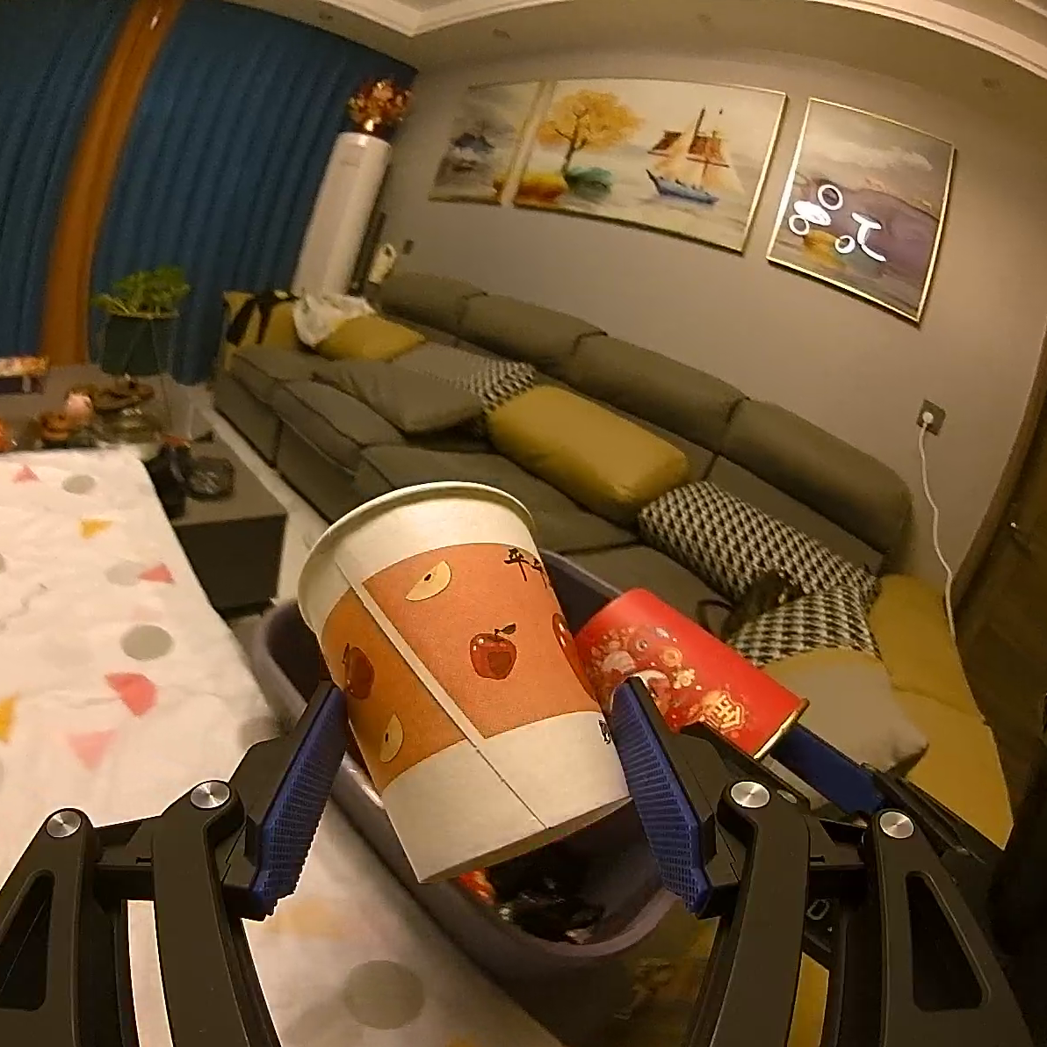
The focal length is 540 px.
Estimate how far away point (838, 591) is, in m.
0.828
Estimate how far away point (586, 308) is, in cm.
203.3
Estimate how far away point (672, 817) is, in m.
0.076
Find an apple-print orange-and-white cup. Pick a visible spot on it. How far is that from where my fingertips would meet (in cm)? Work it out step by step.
Where the fingertips would meet: pixel (481, 699), depth ≈ 13.1 cm
Apple-print orange-and-white cup: pixel (460, 677), depth ≈ 10.1 cm
Forward = object depth - fingertip depth = 10.1 - 13.1 = -3.0 cm
Right of the fingertips ≈ -0.4 cm
Down from the fingertips ≈ -1.2 cm
Total distance = √(forward² + right² + down²) = √((-3.0)² + (-0.4)² + (-1.2)²) = 3.3 cm
